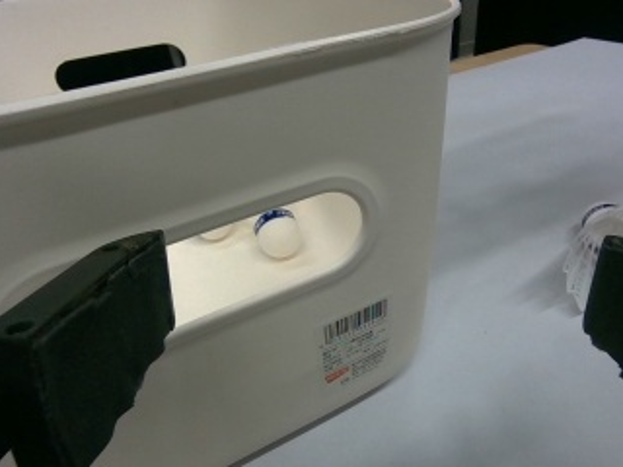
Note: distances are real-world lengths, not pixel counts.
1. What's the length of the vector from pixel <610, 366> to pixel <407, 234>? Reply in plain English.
The 3D distance between pixel <610, 366> and pixel <407, 234> comes to 12.4 centimeters.
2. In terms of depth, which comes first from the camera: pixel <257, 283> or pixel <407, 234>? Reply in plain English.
Of pixel <407, 234> and pixel <257, 283>, the one nearer the lens is pixel <407, 234>.
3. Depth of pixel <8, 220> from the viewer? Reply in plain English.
From where the picture was taken, pixel <8, 220> is about 8.7 centimeters away.
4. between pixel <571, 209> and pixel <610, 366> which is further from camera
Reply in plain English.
Comparing pixel <571, 209> with pixel <610, 366>, the object at greater depth is pixel <571, 209>.
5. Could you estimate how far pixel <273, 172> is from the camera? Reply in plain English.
The distance from the camera to pixel <273, 172> is 10.7 centimeters.
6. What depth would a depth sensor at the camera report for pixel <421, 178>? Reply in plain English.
The estimated depth of pixel <421, 178> from the camera is 13.4 centimeters.
